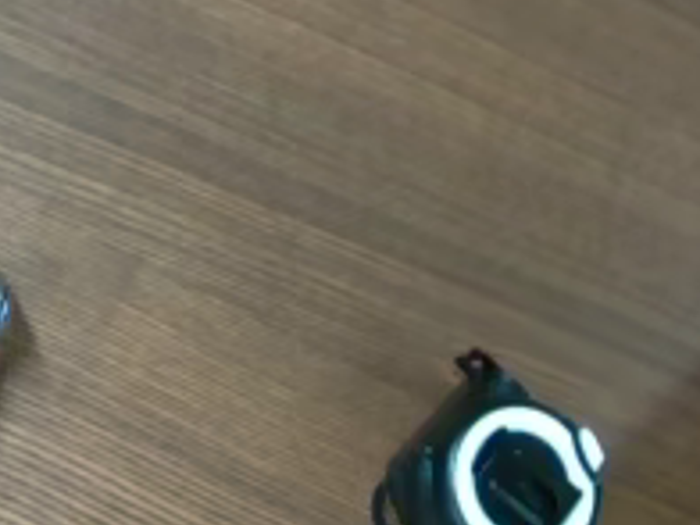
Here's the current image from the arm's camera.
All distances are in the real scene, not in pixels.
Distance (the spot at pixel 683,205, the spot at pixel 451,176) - 90 mm
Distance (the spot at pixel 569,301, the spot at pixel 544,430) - 71 mm
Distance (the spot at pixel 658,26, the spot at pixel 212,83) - 179 mm
